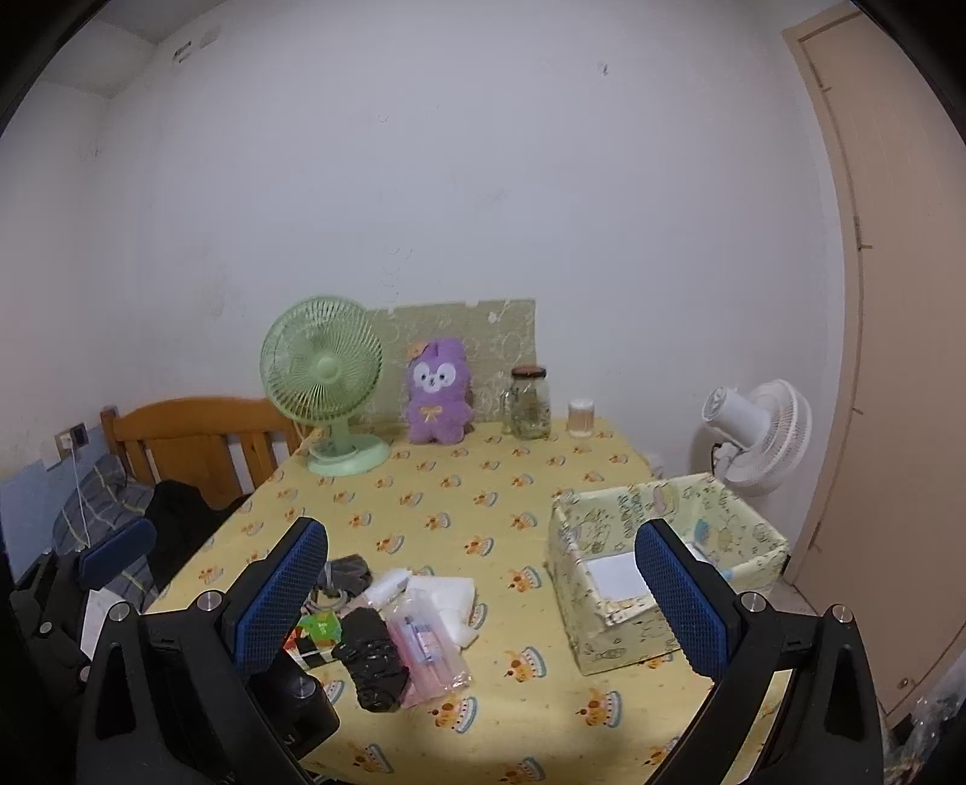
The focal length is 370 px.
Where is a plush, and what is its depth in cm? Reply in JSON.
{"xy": [438, 374], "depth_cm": 76.8}
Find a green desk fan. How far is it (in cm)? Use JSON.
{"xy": [320, 350], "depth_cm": 55.2}
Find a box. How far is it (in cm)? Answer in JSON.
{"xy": [591, 524], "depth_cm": 37.0}
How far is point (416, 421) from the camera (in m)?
0.77
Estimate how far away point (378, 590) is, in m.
0.36
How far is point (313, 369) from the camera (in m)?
0.55
